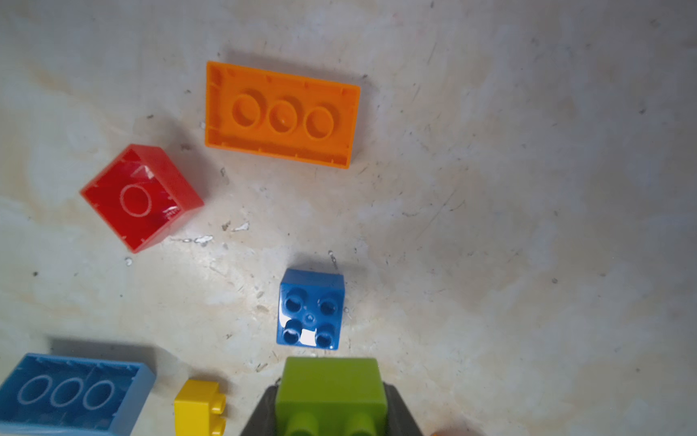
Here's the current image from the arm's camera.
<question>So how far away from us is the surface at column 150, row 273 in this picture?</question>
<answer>It's 139 millimetres away.</answer>
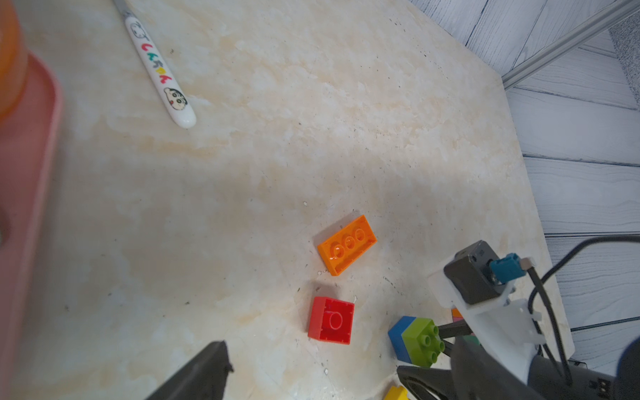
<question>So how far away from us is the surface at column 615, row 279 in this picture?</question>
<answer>It's 481 millimetres away.</answer>
